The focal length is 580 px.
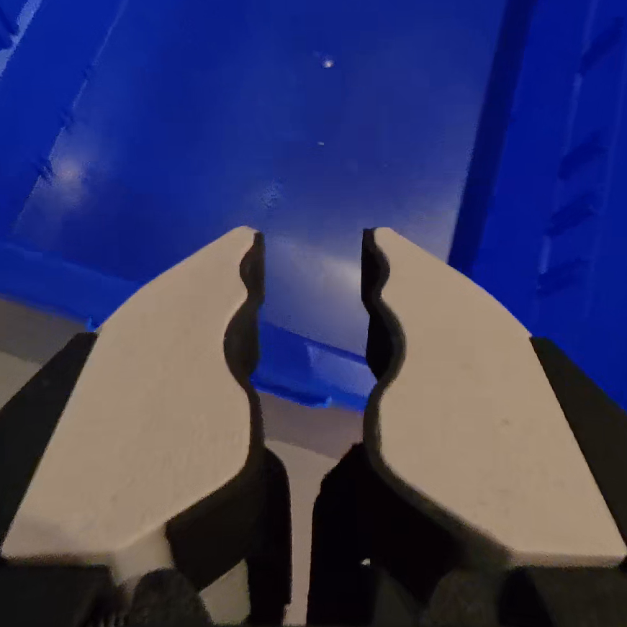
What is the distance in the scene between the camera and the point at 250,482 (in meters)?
0.073

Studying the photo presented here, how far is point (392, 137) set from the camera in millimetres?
255

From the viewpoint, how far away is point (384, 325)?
0.100 m

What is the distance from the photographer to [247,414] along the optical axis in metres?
0.081

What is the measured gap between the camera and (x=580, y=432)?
0.079 meters

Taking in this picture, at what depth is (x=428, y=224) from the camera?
0.821 feet

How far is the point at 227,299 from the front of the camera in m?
0.102

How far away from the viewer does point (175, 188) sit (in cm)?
23.6

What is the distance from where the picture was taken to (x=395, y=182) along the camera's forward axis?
252mm
